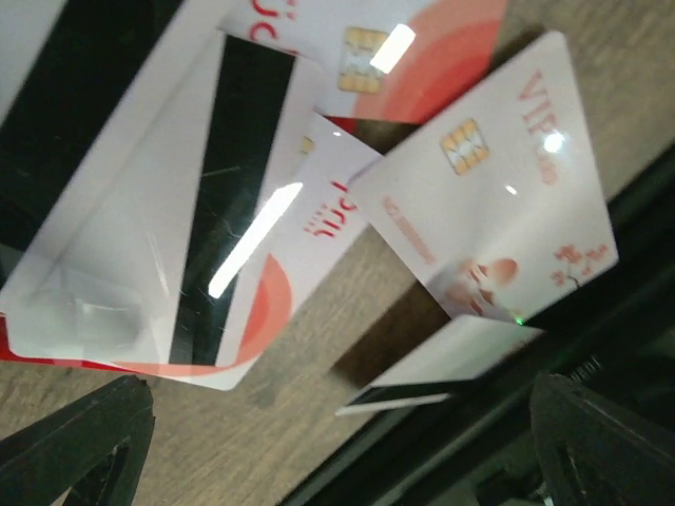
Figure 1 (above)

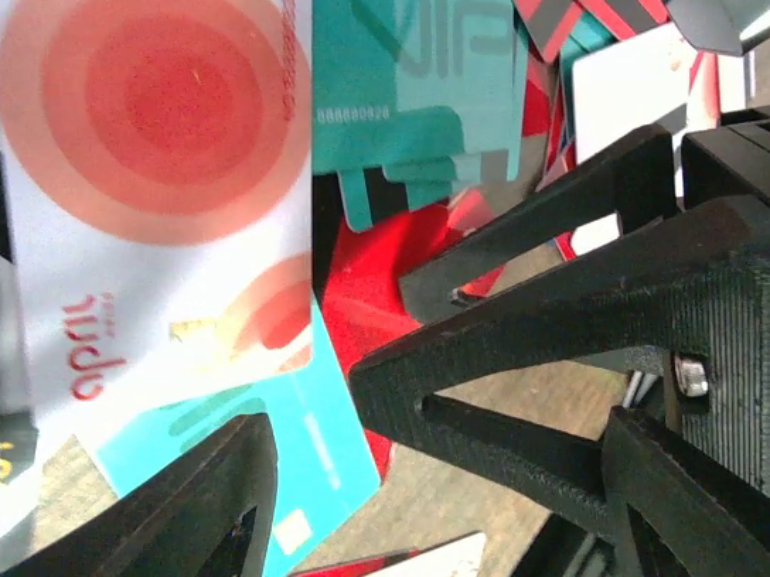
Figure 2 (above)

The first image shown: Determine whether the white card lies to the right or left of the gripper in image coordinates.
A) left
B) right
B)
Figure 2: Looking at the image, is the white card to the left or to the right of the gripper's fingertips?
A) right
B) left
B)
